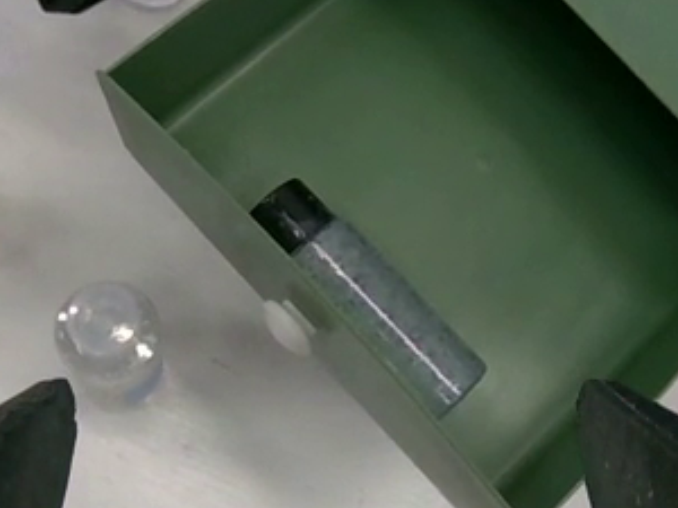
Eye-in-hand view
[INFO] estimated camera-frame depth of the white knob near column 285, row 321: 11.0 inches
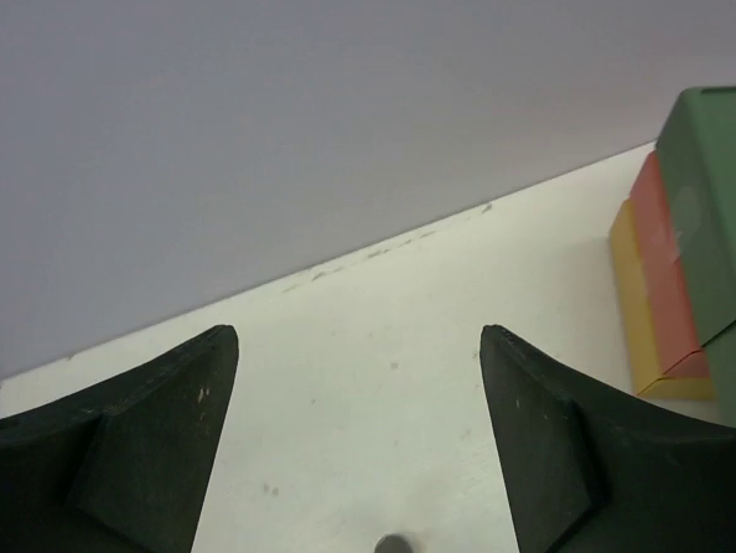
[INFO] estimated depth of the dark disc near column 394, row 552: 13.8 inches
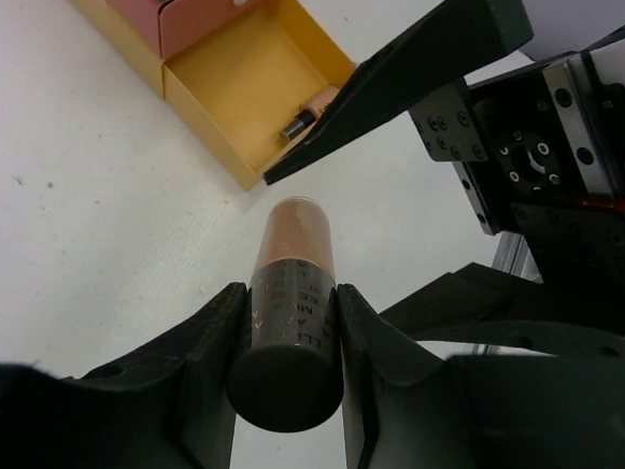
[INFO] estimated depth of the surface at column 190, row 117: 17.9 inches
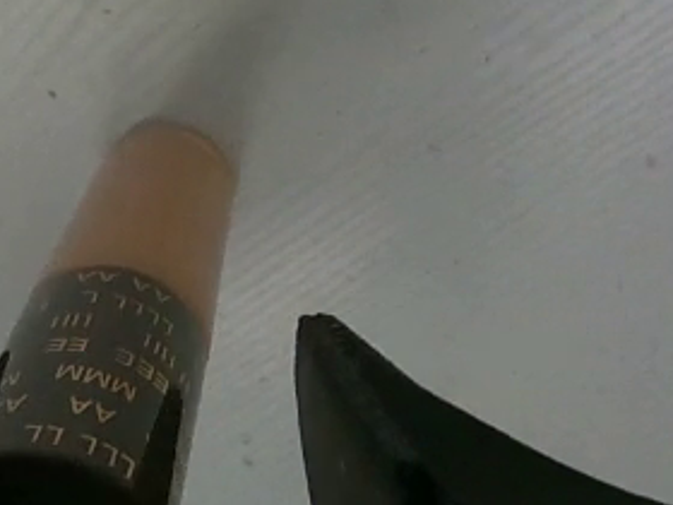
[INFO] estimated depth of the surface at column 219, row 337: 9.1 inches
